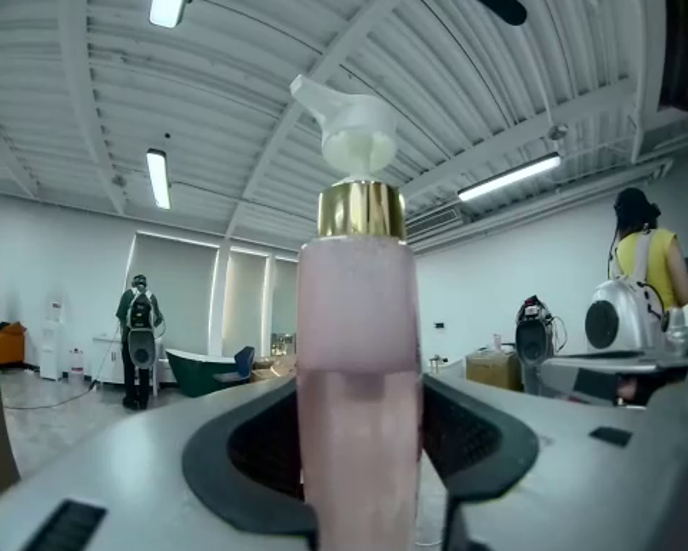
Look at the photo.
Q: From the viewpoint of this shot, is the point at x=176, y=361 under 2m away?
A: no
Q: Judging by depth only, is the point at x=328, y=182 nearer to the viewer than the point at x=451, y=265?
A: yes
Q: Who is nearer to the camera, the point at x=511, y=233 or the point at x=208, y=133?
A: the point at x=208, y=133
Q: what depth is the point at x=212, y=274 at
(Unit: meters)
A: 4.01m
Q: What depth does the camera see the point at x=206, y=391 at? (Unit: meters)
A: 2.87m
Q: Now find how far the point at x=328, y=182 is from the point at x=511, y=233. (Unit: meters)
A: 3.07m
